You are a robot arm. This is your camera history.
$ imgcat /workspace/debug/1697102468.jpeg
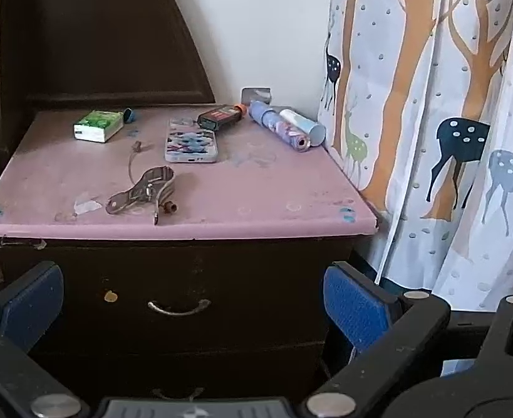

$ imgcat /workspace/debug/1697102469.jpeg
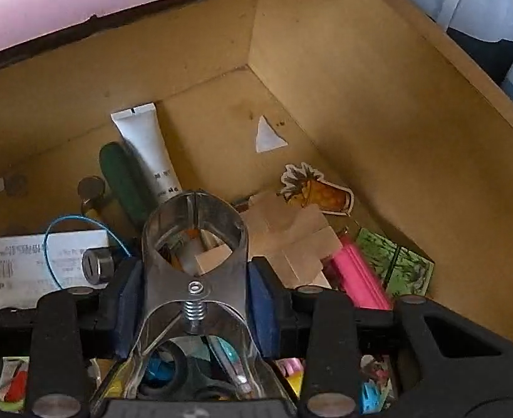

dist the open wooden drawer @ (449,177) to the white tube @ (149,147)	194mm.
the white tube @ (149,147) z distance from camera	312mm.
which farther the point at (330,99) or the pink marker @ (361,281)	The point at (330,99).
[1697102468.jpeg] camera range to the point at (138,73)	779mm.
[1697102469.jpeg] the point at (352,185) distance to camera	331mm.
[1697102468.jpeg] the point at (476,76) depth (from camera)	461mm.
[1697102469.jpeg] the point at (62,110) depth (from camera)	295mm.
